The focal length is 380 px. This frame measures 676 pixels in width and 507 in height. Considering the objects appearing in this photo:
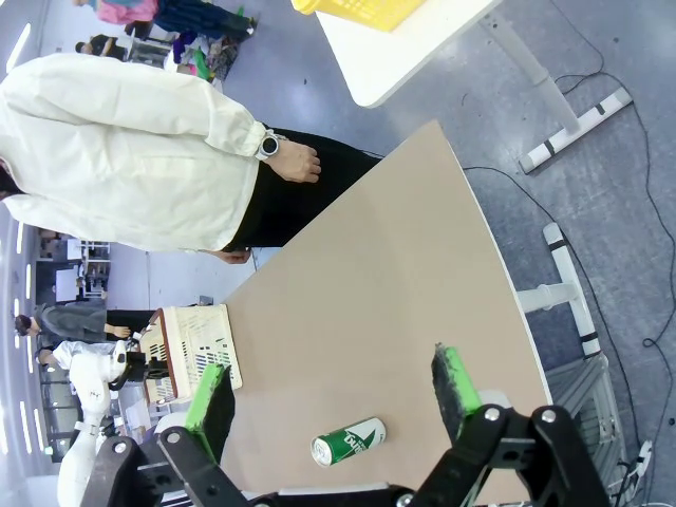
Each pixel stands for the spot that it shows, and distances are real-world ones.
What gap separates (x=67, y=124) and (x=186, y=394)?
2.391 ft

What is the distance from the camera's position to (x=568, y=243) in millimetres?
1244

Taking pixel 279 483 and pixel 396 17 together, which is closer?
pixel 396 17

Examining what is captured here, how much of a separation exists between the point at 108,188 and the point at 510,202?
55.48 inches

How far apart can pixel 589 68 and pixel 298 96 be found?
1970 mm

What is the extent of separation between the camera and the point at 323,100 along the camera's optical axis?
233.9 cm

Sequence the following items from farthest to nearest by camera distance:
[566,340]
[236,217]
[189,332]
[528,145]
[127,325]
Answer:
[127,325], [528,145], [566,340], [189,332], [236,217]

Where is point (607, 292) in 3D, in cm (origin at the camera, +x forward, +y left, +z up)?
(112.2, -97.8, -10.9)

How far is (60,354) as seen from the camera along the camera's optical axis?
2781 mm

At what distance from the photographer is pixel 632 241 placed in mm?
1050

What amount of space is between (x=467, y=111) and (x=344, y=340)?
52.12 inches

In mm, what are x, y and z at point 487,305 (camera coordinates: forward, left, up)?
(507, -214, -62)

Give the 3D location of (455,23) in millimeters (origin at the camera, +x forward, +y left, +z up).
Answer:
(537, -203, 407)

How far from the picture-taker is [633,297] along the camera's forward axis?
3.421 feet

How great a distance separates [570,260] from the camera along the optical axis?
1.219 meters

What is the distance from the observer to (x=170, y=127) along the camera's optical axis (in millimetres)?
687

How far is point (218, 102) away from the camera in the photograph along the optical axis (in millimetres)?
709

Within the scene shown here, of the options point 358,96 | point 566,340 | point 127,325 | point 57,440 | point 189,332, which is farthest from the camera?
point 57,440

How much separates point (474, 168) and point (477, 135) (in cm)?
15.1

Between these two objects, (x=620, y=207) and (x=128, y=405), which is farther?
(x=128, y=405)

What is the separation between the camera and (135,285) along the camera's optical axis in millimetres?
6098

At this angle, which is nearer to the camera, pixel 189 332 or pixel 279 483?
pixel 279 483

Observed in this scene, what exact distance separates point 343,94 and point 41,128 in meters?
1.913
